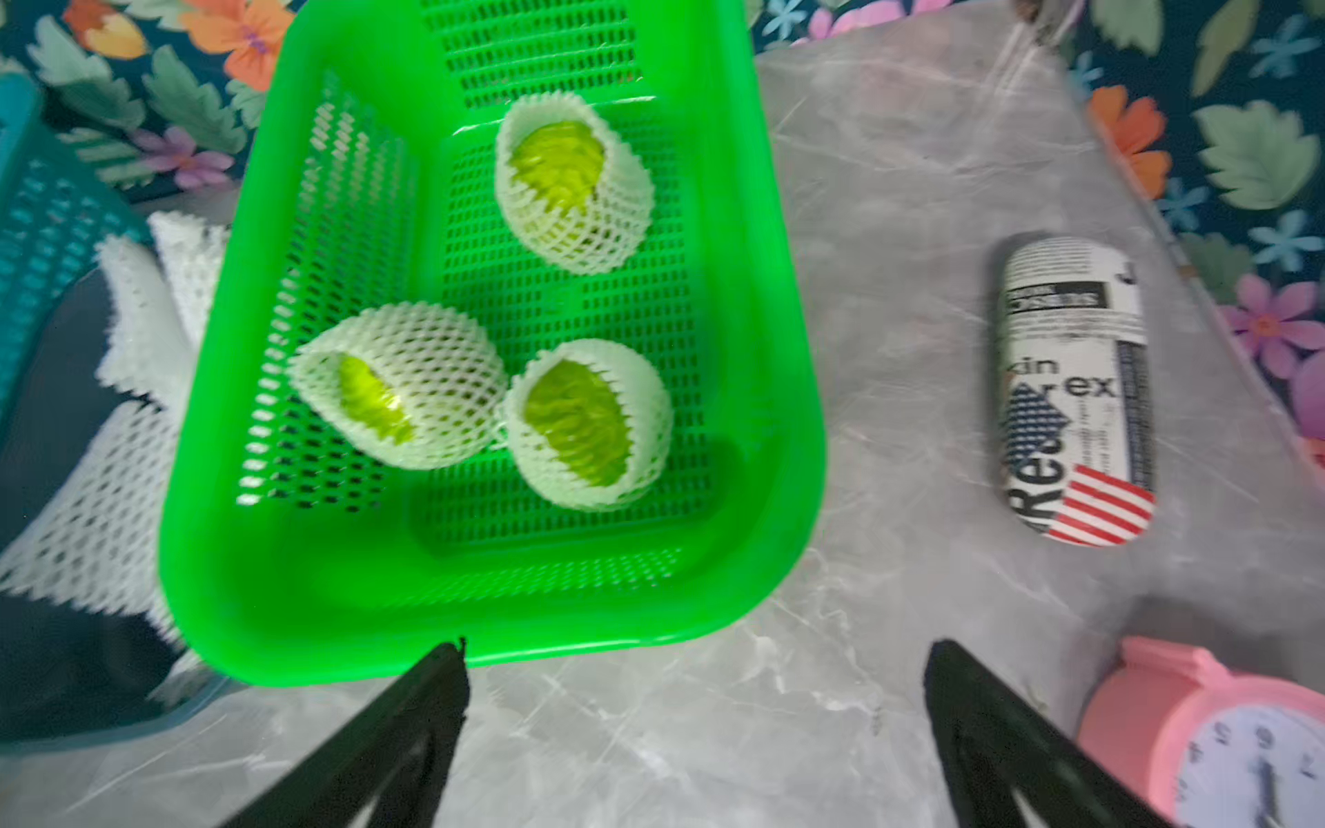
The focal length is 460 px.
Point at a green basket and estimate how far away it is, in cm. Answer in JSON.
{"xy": [333, 562], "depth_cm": 22.4}
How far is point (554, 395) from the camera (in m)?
0.208
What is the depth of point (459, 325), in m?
0.243
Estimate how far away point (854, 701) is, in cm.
23.2
